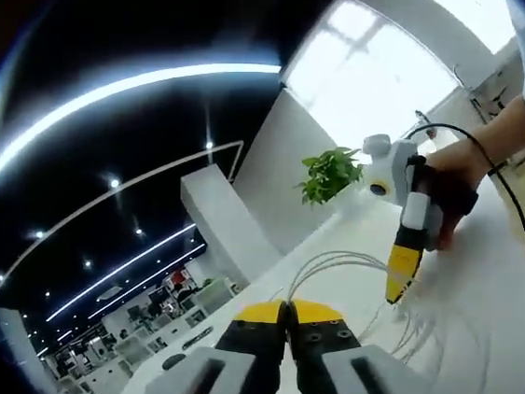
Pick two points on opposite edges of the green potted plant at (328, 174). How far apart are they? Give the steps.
Actual size ≈ 21.8 cm
Edges: (322, 153), (335, 195)
Size in pixels = √((335 − 322)² + (195 − 153)²) = 44 px
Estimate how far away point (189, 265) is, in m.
5.198
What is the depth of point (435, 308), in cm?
11.3
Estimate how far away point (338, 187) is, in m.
0.907
